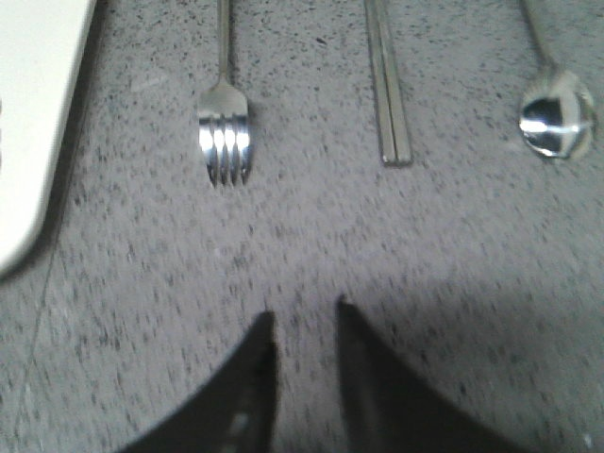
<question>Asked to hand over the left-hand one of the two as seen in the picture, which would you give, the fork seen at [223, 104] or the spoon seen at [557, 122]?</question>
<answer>The fork</answer>
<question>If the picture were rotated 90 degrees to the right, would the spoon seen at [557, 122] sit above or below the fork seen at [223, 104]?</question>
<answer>Below</answer>
